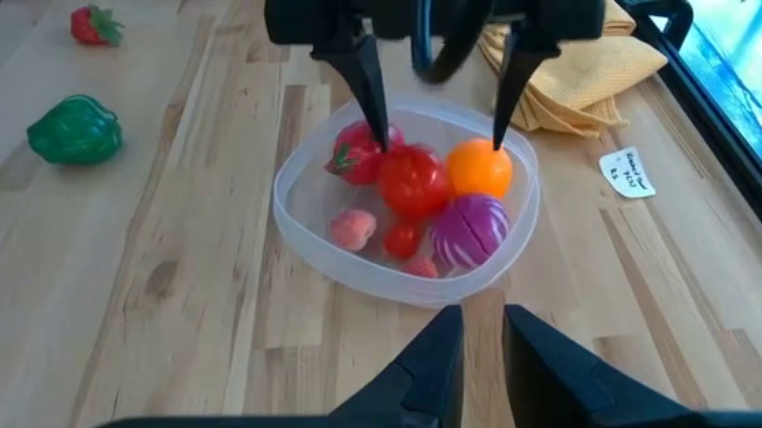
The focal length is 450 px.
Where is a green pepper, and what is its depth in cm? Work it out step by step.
Position in the image: (75, 130)
Opposite edges: (46, 161), (108, 111)
Apparent size = √((108 - 46)² + (161 - 111)²) = 80 px
Physical size ≈ 5.9 cm
Distance from the camera = focal length · physical size / apparent size = 450 · 5.9 / 80 = 33.2 cm
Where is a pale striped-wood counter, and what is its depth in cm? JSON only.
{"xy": [163, 357], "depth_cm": 27.2}
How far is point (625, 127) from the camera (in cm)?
44.7
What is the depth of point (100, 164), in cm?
36.2
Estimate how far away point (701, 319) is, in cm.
32.0
